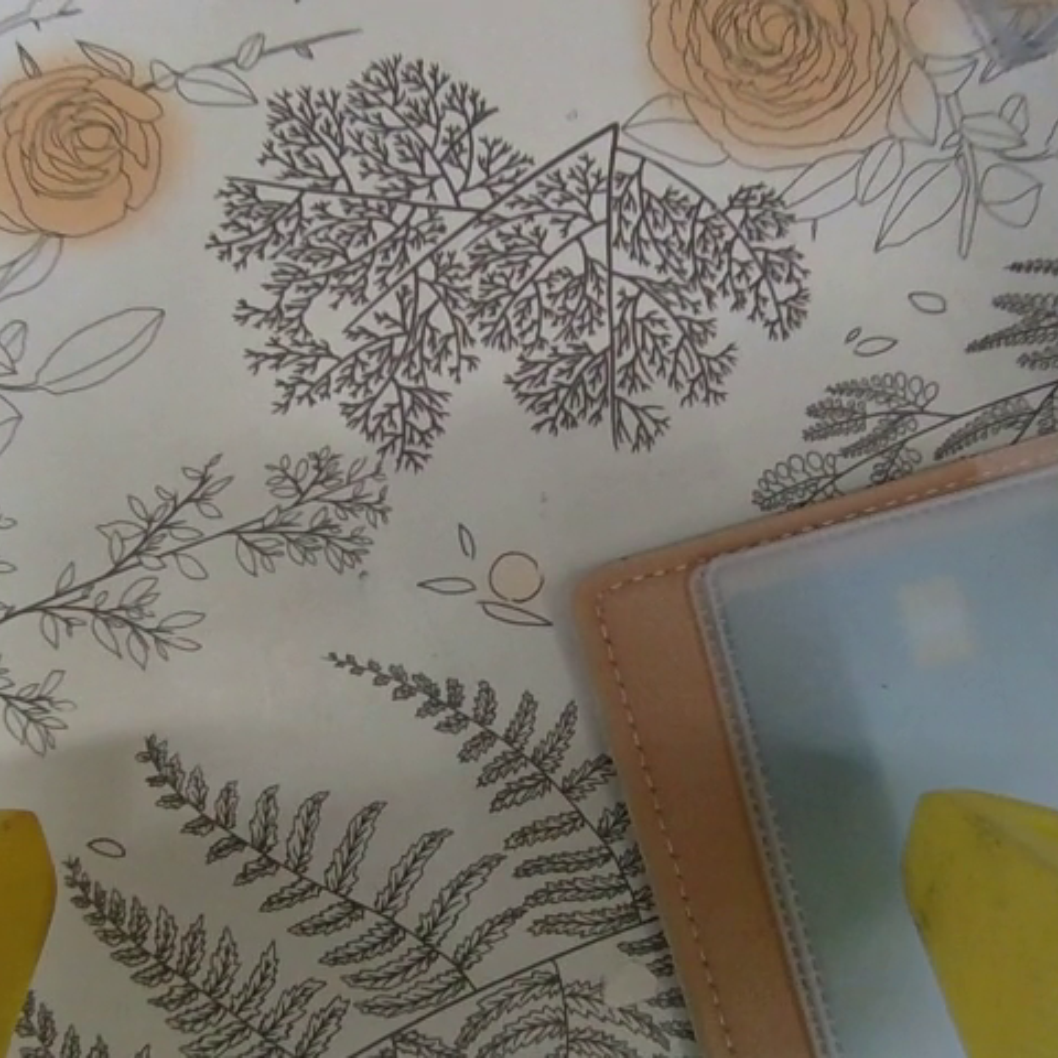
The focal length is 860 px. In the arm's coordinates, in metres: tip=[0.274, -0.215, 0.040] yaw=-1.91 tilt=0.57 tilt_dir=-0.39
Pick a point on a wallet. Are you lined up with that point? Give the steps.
Wallet: at (816, 666)
Going straight down, the gripper lands at: (470, 798)
Gap right in the image ≈ 0.047 m
Gap up in the image ≈ 0.018 m
Image right, in the arm's axes = (cos(yaw), sin(yaw)) = (cos(-1.91), sin(-1.91)) = (-0.333, -0.943)
Image up, in the arm's axes = (-sin(yaw), cos(yaw)) = (0.943, -0.333)
Move = gap right × image right + gap up × image up = 0.047 × (-0.333, -0.943) + 0.018 × (0.943, -0.333) = (0.001, -0.050) m
New position = tip + move = (0.274, -0.215) + (0.001, -0.050) = (0.275, -0.265) m
Distance to move = √(0.001² + (-0.050)²) = 0.050 m
Lined up (within 0.02 m)? 0.050 ≥ 0.02, so no
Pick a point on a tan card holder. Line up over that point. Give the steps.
Tan card holder: at (640, 618)
Going straight down, the gripper lands at: (470, 798)
Gap right in the image ≈ 0.023 m
Gap up in the image ≈ 0.025 m
Image right, in the arm's axes = (cos(yaw), sin(yaw)) = (cos(-1.91), sin(-1.91)) = (-0.333, -0.943)
Image up, in the arm's axes = (-sin(yaw), cos(yaw)) = (0.943, -0.333)
Move = gap right × image right + gap up × image up = 0.023 × (-0.333, -0.943) + 0.025 × (0.943, -0.333) = (0.016, -0.030) m
New position = tip + move = (0.274, -0.215) + (0.016, -0.030) = (0.290, -0.245) m
Distance to move = √(0.016² + (-0.030)²) = 0.034 m
Lined up before the move (within 0.02 m)? 0.034 ≥ 0.02, so no
